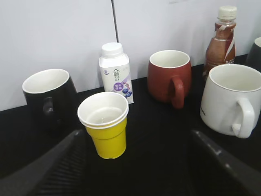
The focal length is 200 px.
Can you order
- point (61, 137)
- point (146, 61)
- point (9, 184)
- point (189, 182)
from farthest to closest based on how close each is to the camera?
point (146, 61) → point (61, 137) → point (189, 182) → point (9, 184)

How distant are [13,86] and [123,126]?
26.7cm

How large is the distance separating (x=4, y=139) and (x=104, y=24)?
0.909 feet

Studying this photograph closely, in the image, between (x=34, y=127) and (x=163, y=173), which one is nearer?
(x=163, y=173)

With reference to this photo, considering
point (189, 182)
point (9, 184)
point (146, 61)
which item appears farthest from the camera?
point (146, 61)

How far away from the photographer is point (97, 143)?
280mm

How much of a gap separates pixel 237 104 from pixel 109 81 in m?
0.211

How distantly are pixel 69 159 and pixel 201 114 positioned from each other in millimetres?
305

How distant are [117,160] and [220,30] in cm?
29.3

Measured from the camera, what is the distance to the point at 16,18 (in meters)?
0.346

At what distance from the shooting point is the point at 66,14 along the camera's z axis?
365 millimetres

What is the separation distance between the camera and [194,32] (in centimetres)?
47.4

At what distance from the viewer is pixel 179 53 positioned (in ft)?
1.332

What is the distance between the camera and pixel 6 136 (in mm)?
359

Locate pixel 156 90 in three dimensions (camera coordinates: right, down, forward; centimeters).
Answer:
(5.0, -0.2, 39.0)

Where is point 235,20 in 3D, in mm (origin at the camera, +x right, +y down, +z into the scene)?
(256, -172, 492)

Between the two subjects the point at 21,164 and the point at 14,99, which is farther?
the point at 14,99

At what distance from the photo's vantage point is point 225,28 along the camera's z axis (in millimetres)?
368

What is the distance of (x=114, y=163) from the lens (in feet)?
0.966

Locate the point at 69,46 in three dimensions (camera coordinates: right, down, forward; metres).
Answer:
(-0.120, -0.090, 0.398)

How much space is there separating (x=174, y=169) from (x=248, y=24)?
0.428m

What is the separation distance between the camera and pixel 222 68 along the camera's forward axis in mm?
335

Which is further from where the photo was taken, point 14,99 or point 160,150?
point 14,99
